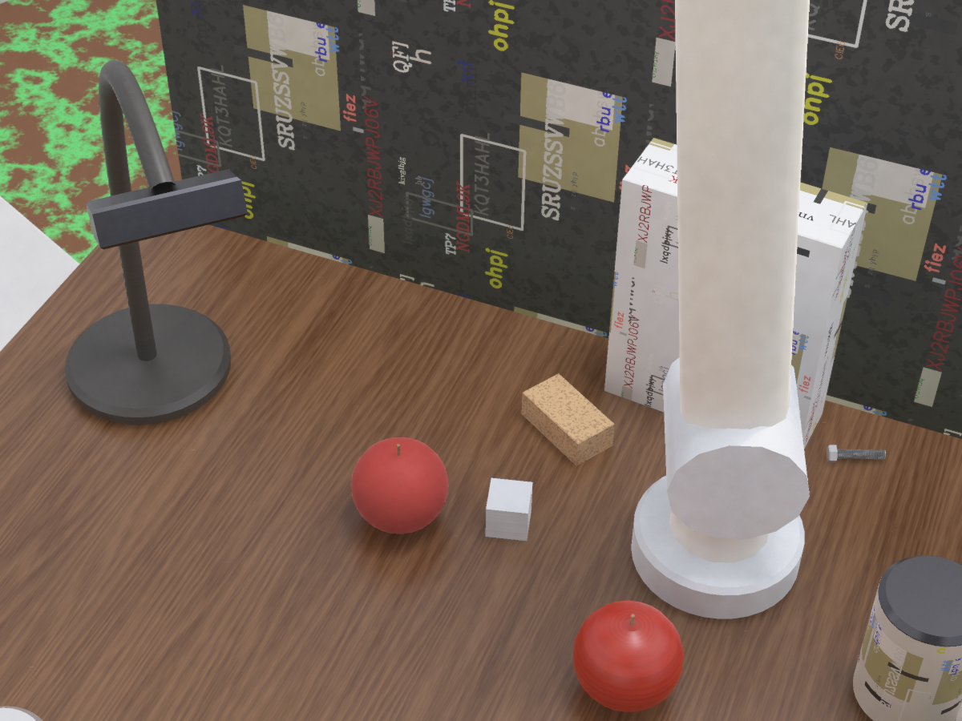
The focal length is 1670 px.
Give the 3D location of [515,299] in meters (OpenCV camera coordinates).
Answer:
(0.033, -0.057, 1.565)

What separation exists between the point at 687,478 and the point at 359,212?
1.859ft

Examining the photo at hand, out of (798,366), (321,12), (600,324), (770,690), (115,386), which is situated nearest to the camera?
(770,690)

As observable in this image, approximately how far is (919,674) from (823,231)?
1.021 feet

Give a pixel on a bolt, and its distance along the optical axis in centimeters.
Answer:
[853, 453], 130.9 centimeters

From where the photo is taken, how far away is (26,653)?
117.5cm

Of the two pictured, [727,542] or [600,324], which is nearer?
[727,542]

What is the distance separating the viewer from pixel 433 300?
144.8 cm

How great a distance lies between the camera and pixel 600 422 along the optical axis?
4.286 feet

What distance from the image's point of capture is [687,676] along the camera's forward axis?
3.825 feet

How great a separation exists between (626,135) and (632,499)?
31.3cm

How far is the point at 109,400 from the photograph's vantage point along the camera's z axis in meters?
1.330

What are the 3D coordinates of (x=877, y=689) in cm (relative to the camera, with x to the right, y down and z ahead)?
(26.4, 21.9, 111.5)

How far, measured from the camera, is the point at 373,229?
1578 millimetres

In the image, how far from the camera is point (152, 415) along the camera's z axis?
1.325 meters

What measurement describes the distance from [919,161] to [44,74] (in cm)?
213.8

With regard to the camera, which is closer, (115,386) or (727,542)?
(727,542)

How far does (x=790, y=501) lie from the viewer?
1.123m
